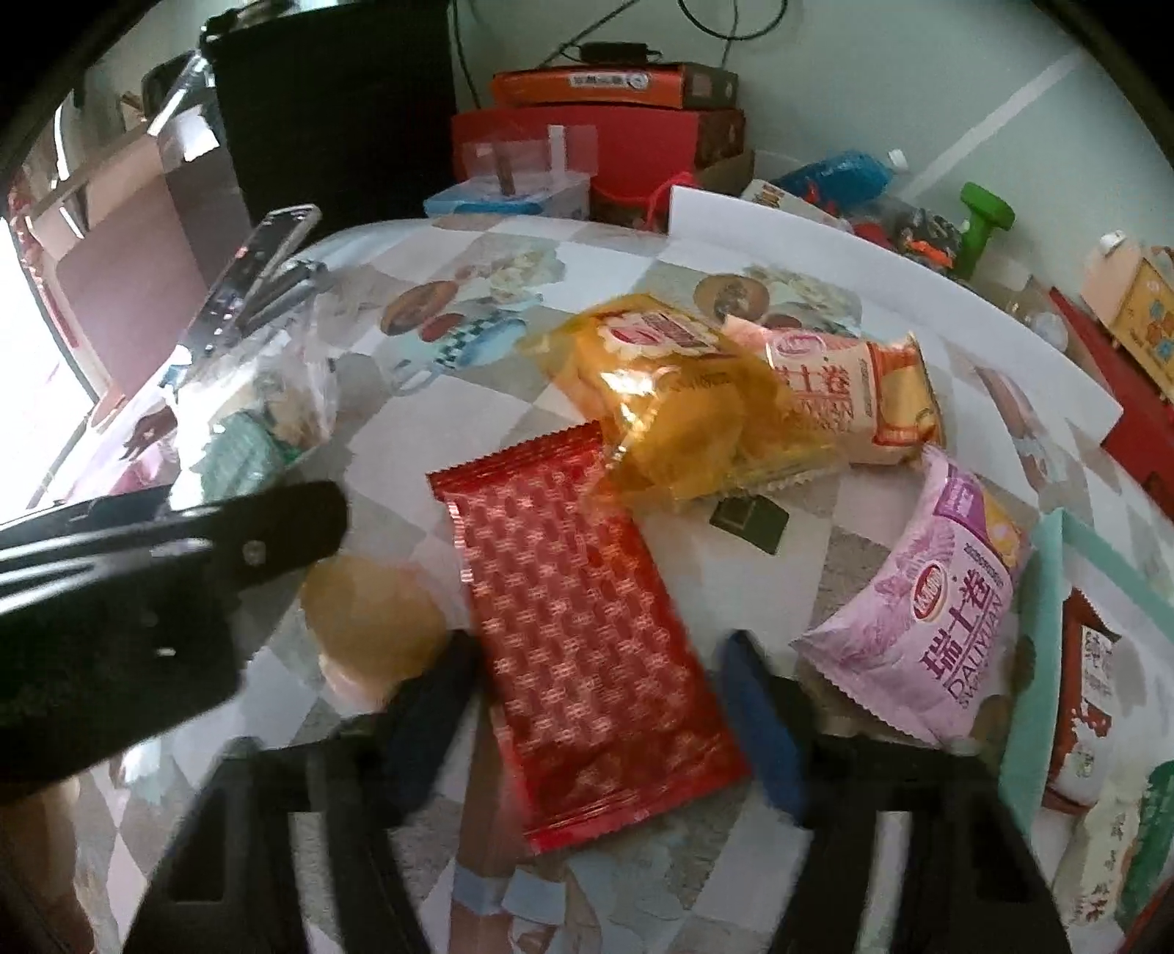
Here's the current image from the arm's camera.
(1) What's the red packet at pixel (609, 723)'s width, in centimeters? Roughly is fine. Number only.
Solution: 5
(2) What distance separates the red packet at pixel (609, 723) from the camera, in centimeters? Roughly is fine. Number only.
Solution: 10
